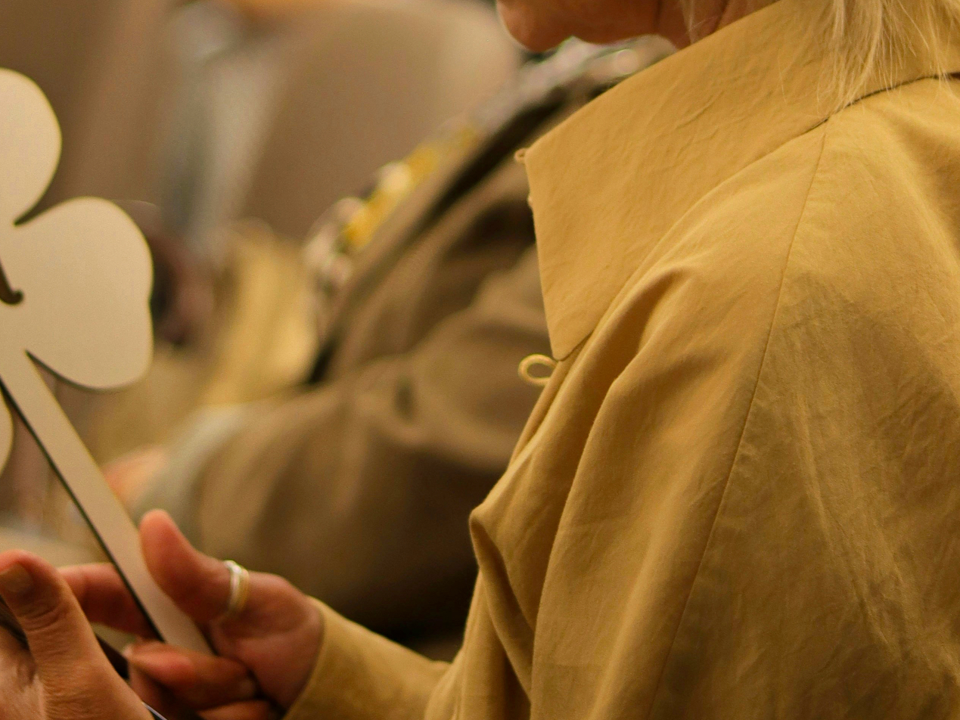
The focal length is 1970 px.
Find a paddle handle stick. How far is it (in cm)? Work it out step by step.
Position in the image: (94, 500)
Opposite edges: (10, 364), (197, 651)
Span in the image = √((197 - 10)² + (651 - 364)²) = 343 px
Real span ≈ 11.5 cm
Depth = focal length · real span / span in the image = 1970 · 11.5 / 343 = 66.0 cm
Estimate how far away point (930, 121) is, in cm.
55.8
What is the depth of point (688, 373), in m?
0.527
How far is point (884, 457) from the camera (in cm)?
52.5
